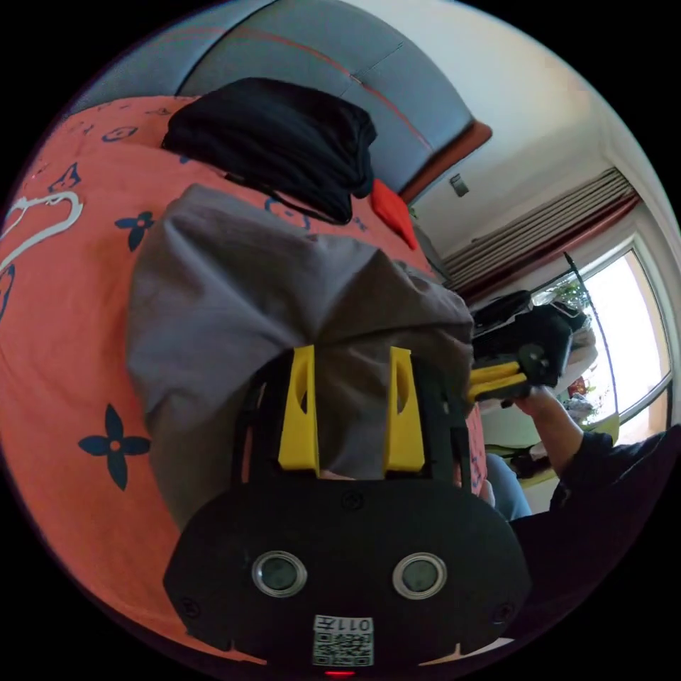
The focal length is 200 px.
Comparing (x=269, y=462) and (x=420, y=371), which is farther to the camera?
(x=420, y=371)

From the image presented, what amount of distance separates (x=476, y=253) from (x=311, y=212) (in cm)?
169.5

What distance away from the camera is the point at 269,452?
0.064 m

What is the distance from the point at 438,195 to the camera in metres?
1.077

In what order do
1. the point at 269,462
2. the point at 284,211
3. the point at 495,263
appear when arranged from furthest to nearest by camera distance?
the point at 495,263 > the point at 284,211 > the point at 269,462

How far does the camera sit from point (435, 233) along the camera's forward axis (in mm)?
1384

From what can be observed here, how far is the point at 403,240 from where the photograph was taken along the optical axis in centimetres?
61.0

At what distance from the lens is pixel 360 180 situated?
1.106ft

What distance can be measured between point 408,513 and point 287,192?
40.3 cm

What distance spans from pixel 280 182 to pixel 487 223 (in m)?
1.899

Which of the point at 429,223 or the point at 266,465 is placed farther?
the point at 429,223

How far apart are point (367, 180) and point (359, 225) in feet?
0.352

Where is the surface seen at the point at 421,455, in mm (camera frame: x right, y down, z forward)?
(28, 39, 62)

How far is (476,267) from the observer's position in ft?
4.552

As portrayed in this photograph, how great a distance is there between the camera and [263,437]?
2.72 inches

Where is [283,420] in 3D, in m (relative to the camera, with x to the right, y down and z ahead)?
(-0.024, 0.029, 0.076)

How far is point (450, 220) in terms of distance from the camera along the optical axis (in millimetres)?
1277

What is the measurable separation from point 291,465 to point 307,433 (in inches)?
0.54

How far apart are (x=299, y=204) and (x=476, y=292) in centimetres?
158.6

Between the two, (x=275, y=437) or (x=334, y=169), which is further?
(x=334, y=169)

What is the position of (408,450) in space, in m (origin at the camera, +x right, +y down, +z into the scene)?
(0.023, 0.037, 0.065)

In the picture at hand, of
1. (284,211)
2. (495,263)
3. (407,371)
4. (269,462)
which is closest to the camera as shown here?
(269,462)

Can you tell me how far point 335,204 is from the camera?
0.328 meters
